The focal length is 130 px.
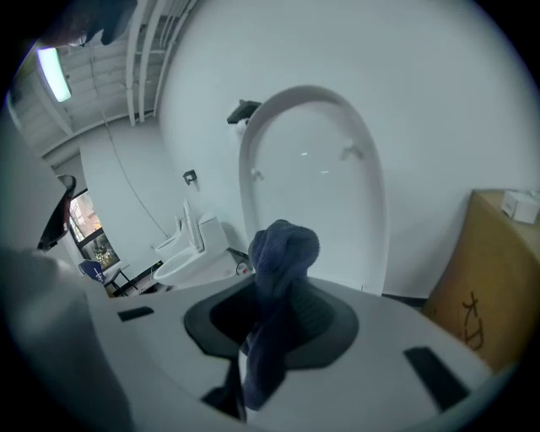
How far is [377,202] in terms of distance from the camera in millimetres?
199

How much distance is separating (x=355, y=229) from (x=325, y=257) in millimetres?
122

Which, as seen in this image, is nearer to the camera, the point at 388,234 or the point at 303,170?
the point at 388,234

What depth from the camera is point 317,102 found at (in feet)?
0.684

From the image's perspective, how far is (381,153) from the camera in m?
0.303

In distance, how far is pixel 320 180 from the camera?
0.270 meters

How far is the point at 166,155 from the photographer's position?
68.96 inches

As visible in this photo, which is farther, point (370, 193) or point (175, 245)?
point (175, 245)

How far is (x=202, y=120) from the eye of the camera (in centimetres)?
75.4

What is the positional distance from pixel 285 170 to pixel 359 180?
0.175m

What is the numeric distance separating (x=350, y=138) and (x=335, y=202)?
5.23 inches

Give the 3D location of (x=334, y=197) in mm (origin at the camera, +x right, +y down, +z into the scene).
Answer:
(133, -32, 261)

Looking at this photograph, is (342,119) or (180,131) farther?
(180,131)

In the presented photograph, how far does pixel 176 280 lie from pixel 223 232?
55.9cm

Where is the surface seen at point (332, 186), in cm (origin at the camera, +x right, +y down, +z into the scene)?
(12.5, -5.7, 25.7)

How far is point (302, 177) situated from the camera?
0.968 feet

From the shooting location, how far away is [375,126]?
27.6 centimetres

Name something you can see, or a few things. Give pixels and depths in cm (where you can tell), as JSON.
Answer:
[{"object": "raised lid", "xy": [315, 186], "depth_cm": 28.1}, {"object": "cloth", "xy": [283, 254]}]
